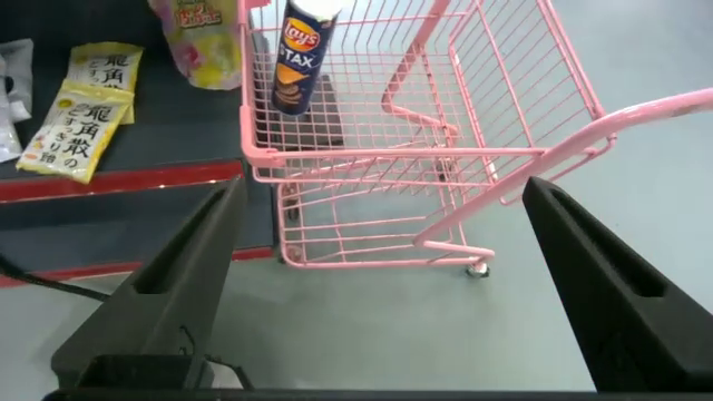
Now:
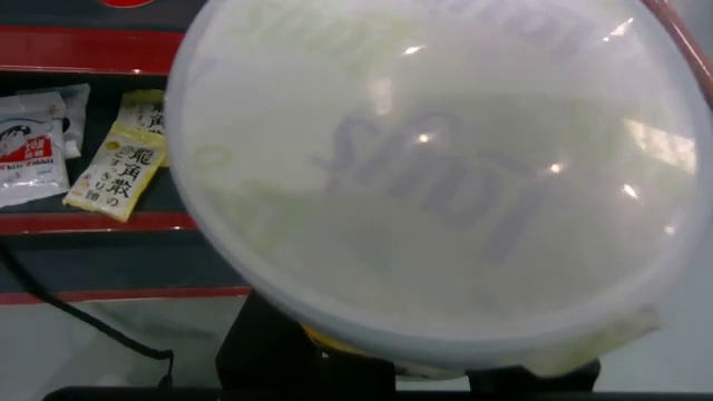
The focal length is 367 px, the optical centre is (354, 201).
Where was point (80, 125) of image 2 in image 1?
[27, 85]
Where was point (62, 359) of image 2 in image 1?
[51, 339]
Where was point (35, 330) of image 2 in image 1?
[18, 312]
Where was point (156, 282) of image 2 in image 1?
[139, 254]
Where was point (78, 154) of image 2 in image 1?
[28, 115]
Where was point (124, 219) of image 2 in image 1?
[86, 181]
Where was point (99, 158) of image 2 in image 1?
[51, 118]
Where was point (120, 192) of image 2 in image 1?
[79, 152]
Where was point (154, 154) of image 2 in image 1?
[112, 110]
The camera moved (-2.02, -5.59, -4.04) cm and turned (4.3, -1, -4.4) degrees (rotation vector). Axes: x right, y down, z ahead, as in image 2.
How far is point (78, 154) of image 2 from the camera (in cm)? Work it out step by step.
Match in image 1: (28, 115)
Lens distortion: small
Corrected for the turn = (28, 115) rotated by (-4.3, 1, 4.4) degrees = (51, 121)
Disparity in y = 121 − 154 = -33 px
Pixels from centre = 121 − 201 = -80 px
Depth = (focal length × move down − pixels from centre × move ahead) / disparity = (367 × (-5.59) − (-80) × (-4.04)) / (-33) = (-2051.53 − 323.2) / (-33) = -2374.73 / (-33) = 72.0 cm
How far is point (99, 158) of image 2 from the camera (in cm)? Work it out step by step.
Match in image 1: (51, 118)
Lens distortion: small
Corrected for the turn = (51, 118) rotated by (-4.3, 1, 4.4) degrees = (72, 125)
Disparity in y = 125 − 158 = -33 px
Pixels from centre = 125 − 201 = -76 px
Depth = (focal length × move down − pixels from centre × move ahead) / disparity = (367 × (-5.59) − (-76) × (-4.04)) / (-33) = (-2051.53 − 307.04) / (-33) = -2358.57 / (-33) = 71.5 cm
